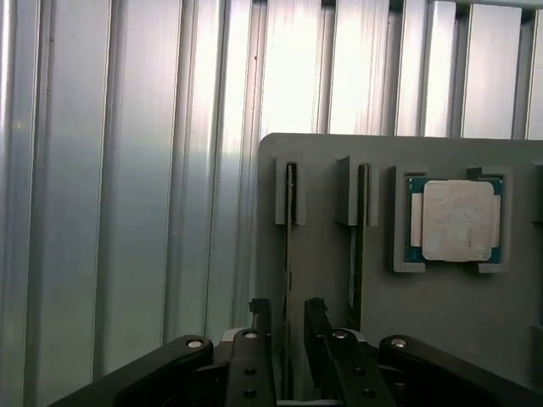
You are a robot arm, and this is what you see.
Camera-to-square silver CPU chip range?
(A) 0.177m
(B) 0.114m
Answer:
A
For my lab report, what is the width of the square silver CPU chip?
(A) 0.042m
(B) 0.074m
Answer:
A
